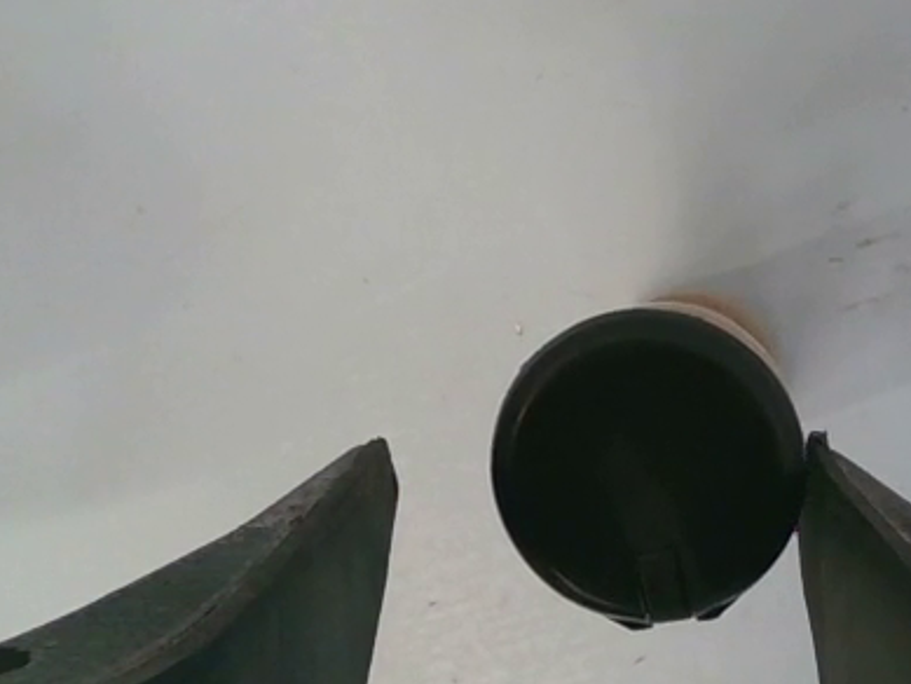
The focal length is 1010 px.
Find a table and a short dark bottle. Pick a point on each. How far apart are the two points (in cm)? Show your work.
Table: at (188, 94), depth: about 24.4 cm
Short dark bottle: at (647, 493), depth: about 12.9 cm
Offset in the image plane: about 13.3 cm
Depth offset = 24.4 - 12.9 = 11.5 cm
Total distance = sqrt(offset in the image plane^2 + depth offset^2) = sqrt(13.3^2 + 11.5^2) = 17.6 cm
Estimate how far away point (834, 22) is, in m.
0.220
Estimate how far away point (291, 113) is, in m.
0.241
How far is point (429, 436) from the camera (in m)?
0.243
